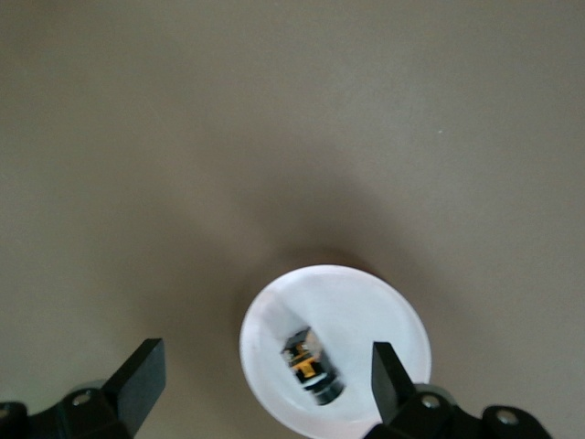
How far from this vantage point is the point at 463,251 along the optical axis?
324 mm

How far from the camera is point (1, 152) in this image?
1.364 feet

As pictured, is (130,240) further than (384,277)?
Yes

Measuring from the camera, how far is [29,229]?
1.387 feet

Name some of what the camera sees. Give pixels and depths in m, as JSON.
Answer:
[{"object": "switch", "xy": [312, 367], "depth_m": 0.335}, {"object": "plate", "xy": [366, 311], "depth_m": 0.345}]

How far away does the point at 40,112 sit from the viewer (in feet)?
1.30

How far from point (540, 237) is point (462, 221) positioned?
6.6 cm

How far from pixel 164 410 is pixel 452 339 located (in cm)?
33.6

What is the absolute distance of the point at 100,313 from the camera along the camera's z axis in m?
0.42

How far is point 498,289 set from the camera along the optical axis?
12.68 inches

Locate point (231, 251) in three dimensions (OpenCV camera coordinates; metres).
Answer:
(-0.066, 0.033, 0.372)

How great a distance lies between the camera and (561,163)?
298mm

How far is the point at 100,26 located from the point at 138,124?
4.32 inches

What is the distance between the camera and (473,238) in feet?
1.05

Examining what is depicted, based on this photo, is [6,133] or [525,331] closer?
[525,331]

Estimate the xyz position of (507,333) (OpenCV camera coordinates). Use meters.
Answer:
(0.198, 0.104, 0.326)

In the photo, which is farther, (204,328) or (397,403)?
(204,328)

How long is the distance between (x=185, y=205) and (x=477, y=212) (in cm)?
28.8
